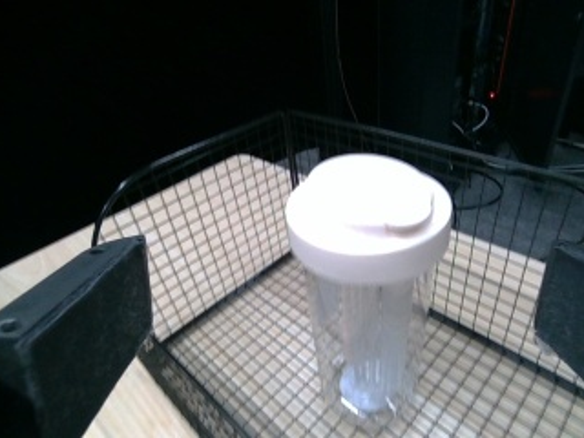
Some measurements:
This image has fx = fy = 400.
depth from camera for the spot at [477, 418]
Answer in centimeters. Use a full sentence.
Seen from the camera, the spot at [477, 418] lies at a depth of 27.6 centimeters.
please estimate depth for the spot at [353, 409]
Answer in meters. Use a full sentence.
From the lens, the spot at [353, 409] is about 0.264 meters away.
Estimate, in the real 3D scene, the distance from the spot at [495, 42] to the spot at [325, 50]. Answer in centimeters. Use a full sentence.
Measured point to point, the spot at [495, 42] and the spot at [325, 50] are 79.2 centimeters apart.
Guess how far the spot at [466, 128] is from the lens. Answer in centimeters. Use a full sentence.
The range from the camera to the spot at [466, 128] is 173.8 centimeters.
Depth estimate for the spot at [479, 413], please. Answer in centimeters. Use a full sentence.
The depth of the spot at [479, 413] is 27.8 centimeters.
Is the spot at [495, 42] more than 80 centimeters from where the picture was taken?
Yes
